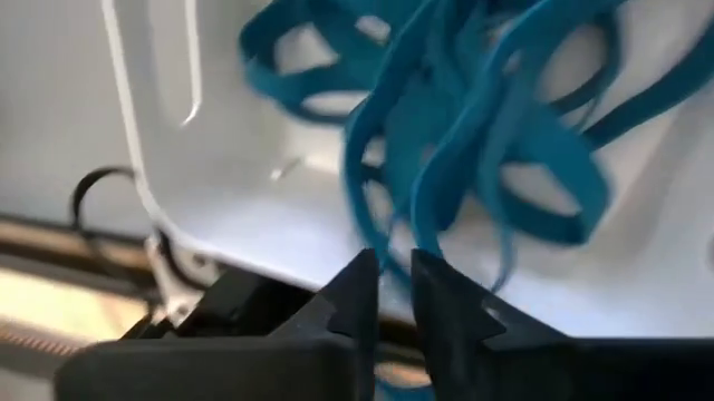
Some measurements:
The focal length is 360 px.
Q: The gripper should point straight at the white basket at <237, 163>. How far must it move in each in-plane direction?
A: left 83 millimeters, up 6 millimeters
Q: Please report the distance between the lens and the white basket at <237, 163>.
A: 211 millimeters
